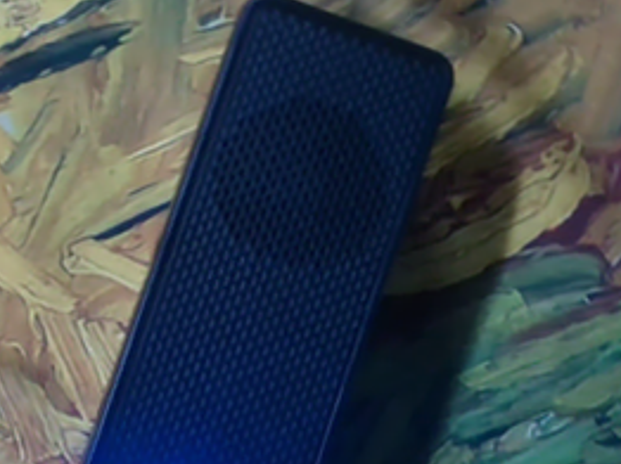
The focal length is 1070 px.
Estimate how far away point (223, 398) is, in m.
0.268
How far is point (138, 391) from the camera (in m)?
0.267
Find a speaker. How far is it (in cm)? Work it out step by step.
Location: (325, 107)
Edges: (148, 283), (356, 356)
Size in pixels = √((356 − 148)² + (356 − 283)²) = 220 px
Actual size ≈ 5.6 cm
Depth = focal length × actual size ÷ size in pixels = 1070 × 5.6 ÷ 220 = 27.2 cm
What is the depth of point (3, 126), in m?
0.324
